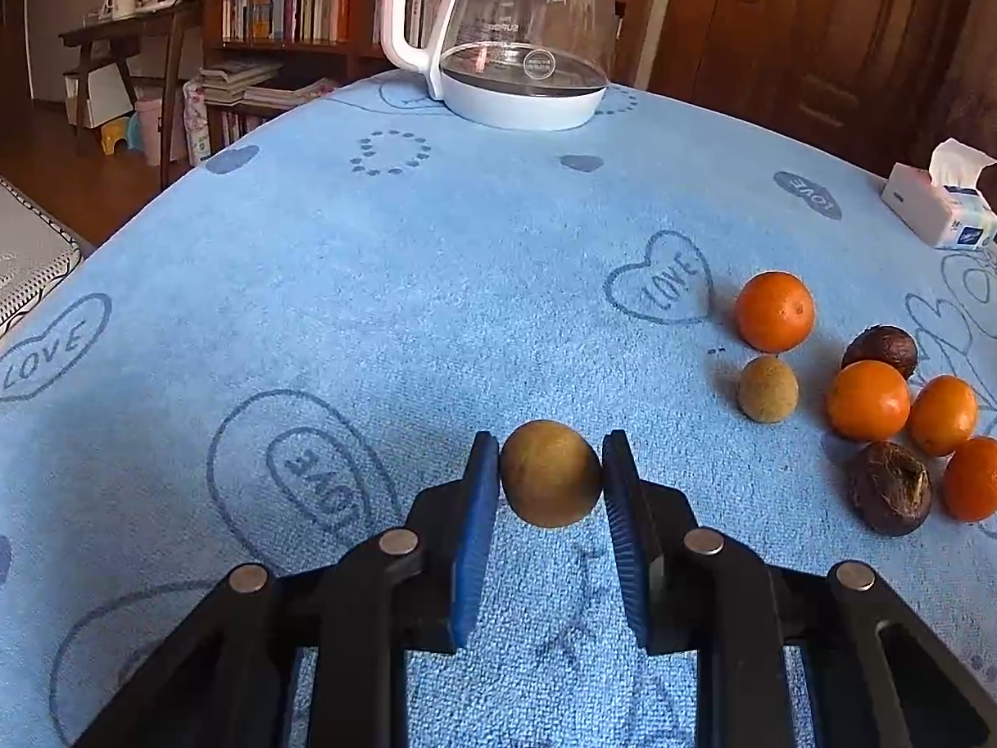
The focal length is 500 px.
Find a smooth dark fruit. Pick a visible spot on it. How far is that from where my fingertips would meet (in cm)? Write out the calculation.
Where the fingertips would meet: at (548, 447), depth ≈ 13.1 cm
Smooth dark fruit: at (548, 462), depth ≈ 11.6 cm
Ahead = object depth - fingertip depth = 11.6 - 13.1 = -1.5 cm
Right of the fingertips ≈ 0.0 cm
Down from the fingertips ≈ 0.0 cm
Distance = √(ahead² + right² + down²) = √((-1.5)² + 0.0² + 0.0²) = 1.5 cm
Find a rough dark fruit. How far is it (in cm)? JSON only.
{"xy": [890, 487], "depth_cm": 15.4}
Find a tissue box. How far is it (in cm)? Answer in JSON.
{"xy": [958, 218], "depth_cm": 36.1}
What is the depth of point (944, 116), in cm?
87.8
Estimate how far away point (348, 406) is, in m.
0.166
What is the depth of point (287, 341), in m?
0.181
